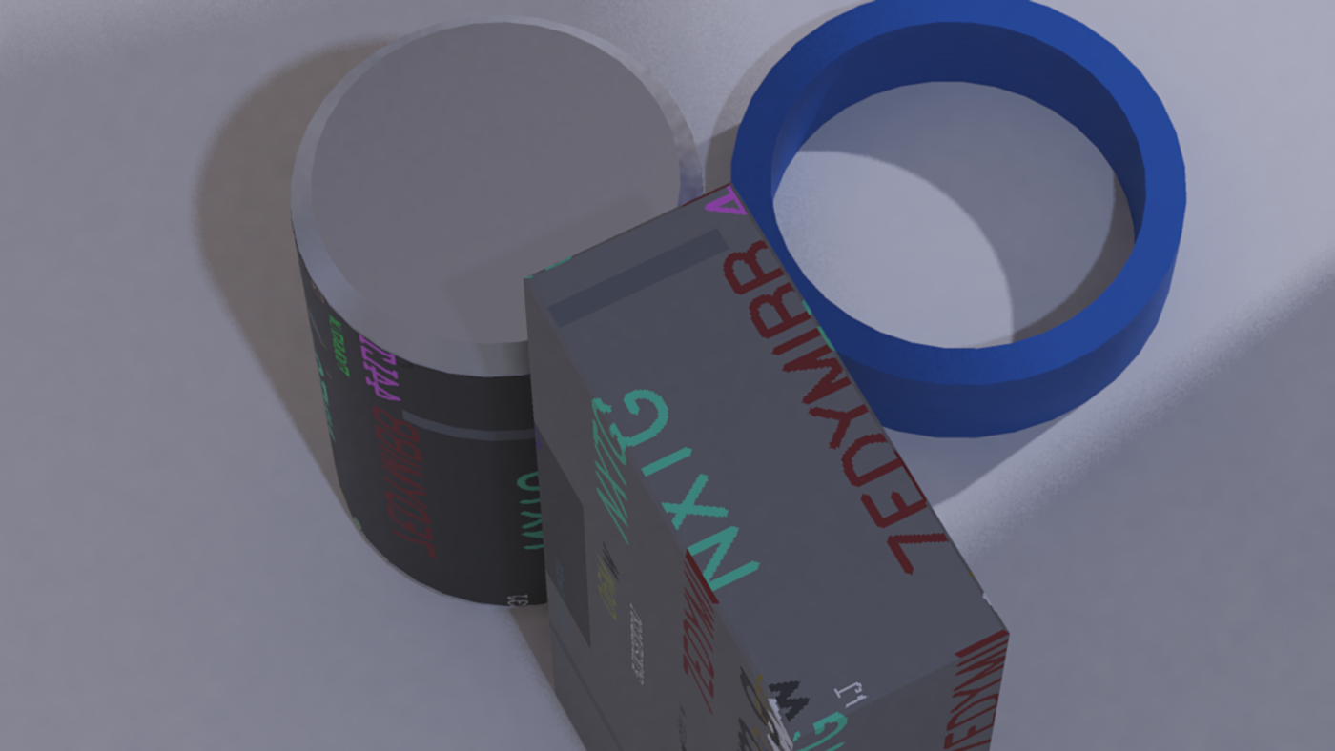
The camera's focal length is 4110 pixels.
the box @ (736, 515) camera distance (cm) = 63.4
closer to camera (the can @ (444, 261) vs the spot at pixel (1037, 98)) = can @ (444, 261)
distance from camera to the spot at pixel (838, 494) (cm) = 63.6
